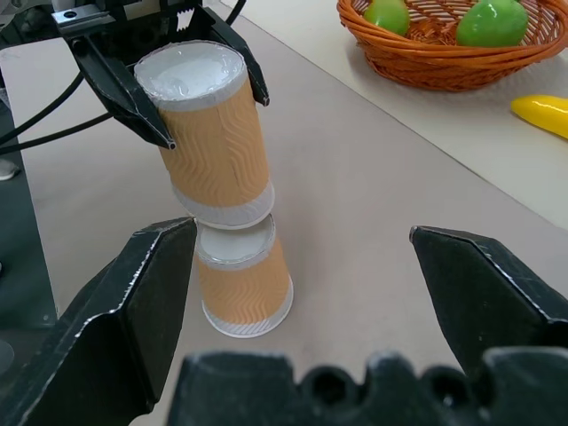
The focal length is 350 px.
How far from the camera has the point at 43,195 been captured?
1.111 ft

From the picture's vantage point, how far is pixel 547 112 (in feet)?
1.240

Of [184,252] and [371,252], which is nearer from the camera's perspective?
[184,252]

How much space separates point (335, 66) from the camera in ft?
1.633

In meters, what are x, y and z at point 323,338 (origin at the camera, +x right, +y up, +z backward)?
(0.030, -0.090, -0.248)

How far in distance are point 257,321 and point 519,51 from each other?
1.256 feet

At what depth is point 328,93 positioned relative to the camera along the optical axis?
0.455 metres

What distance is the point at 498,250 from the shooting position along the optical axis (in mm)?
73

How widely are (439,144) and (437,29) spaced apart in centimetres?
25.1

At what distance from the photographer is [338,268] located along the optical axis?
0.939 ft

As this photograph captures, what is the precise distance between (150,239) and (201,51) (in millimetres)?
124

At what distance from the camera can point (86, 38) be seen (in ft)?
0.528

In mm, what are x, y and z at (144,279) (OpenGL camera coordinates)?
(-25, -13, -64)

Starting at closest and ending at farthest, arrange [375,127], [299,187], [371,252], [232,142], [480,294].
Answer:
[480,294], [232,142], [371,252], [299,187], [375,127]

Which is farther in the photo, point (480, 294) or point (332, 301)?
point (332, 301)

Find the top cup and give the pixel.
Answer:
[213,133]

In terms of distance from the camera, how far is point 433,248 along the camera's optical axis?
0.091 meters
